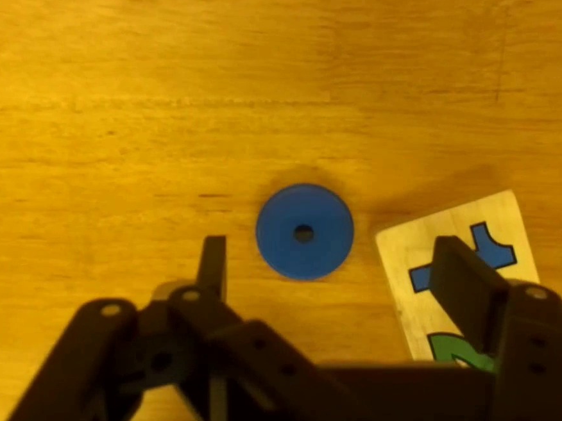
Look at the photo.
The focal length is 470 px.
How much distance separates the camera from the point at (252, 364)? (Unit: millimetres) Maybe 86 millimetres.
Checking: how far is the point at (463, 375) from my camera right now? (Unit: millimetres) The point at (463, 375) sits about 97 millimetres away.
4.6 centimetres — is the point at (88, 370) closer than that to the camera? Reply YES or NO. NO
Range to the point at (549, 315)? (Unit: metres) Approximately 0.117 metres.
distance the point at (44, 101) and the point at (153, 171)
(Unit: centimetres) Straight line: 5.2 centimetres.
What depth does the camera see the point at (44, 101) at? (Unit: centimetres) It's roughly 18.5 centimetres from the lens.
